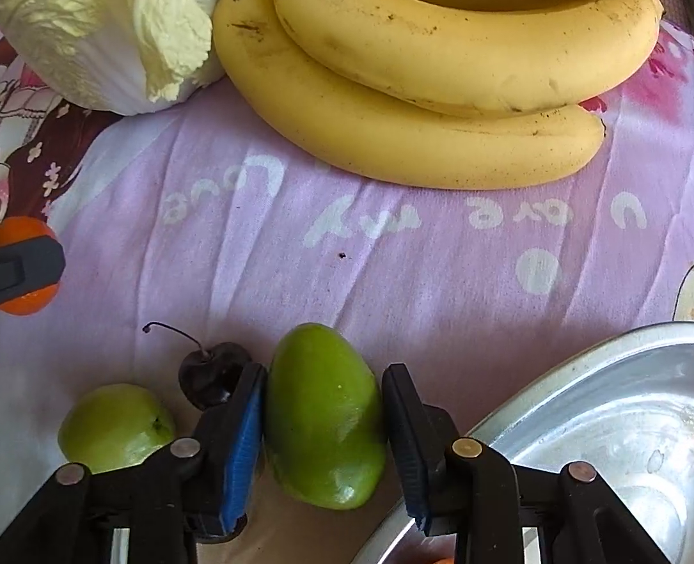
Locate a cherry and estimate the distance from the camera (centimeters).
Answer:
[212, 373], 12.7 centimeters

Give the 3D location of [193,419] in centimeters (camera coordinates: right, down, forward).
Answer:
(-5.9, 5.4, 13.9)

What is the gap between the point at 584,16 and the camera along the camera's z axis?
98 mm

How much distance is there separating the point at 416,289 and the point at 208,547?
0.441 feet

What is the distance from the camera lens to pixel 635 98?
15.9cm

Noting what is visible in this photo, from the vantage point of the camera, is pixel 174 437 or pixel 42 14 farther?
pixel 174 437

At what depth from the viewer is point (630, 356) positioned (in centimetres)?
10.2

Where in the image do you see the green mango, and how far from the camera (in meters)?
(323,415), 0.096 meters

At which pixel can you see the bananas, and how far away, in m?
[442, 31], 0.102 m

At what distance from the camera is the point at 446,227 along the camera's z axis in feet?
0.494

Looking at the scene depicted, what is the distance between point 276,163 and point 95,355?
118 mm

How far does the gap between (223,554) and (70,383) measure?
10.3cm

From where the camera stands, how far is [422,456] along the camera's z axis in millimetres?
74

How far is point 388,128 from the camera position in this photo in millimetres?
135

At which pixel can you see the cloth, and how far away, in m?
(378, 229), 0.153 m

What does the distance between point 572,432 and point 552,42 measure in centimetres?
14.0

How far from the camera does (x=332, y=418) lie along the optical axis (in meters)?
0.096

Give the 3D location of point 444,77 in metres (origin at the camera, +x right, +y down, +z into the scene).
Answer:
(0.031, -0.063, 0.108)

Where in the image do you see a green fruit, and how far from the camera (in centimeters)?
(116, 428), 11.4 centimeters

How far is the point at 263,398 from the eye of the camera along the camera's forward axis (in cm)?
10.8

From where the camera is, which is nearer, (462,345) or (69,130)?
(462,345)

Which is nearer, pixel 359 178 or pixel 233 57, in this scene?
pixel 233 57
